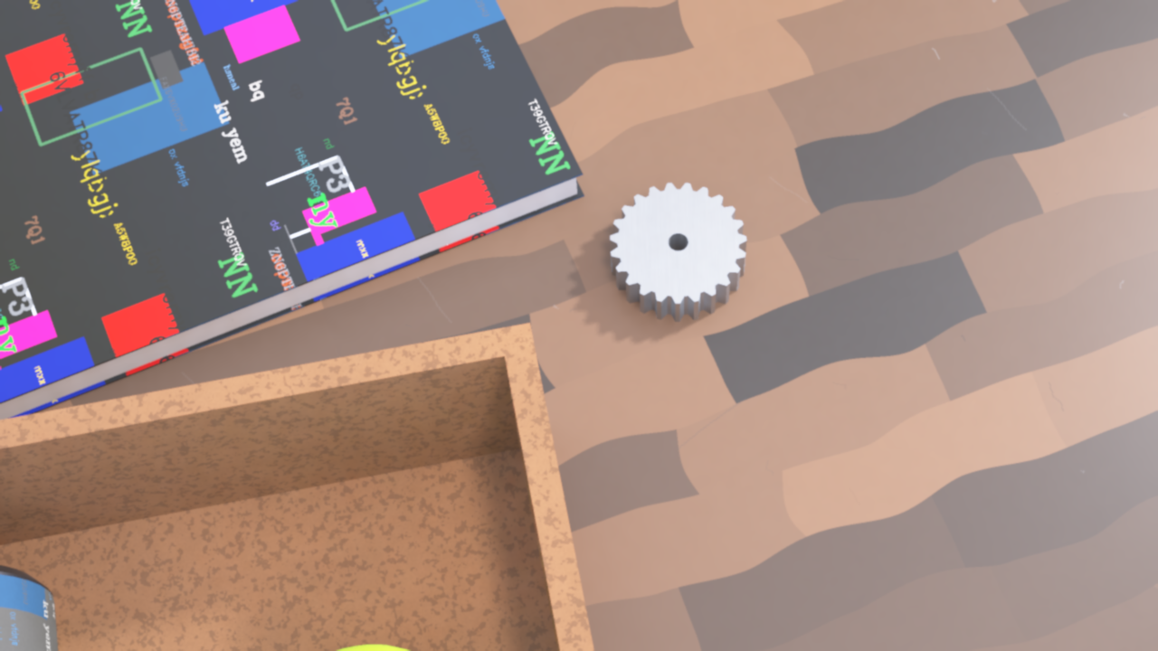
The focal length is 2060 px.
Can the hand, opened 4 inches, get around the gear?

Yes.

